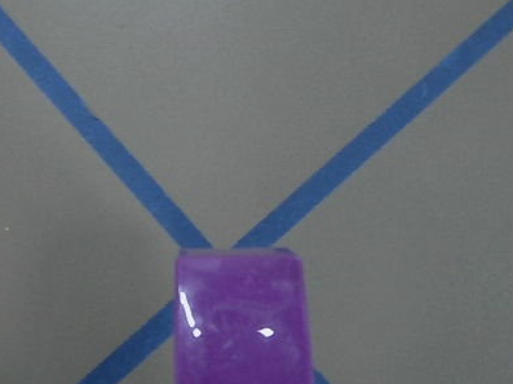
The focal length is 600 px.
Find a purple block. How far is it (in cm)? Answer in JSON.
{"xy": [243, 338], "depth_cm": 14.4}
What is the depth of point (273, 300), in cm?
14.6
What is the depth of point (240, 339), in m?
0.144
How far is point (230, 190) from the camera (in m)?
0.239
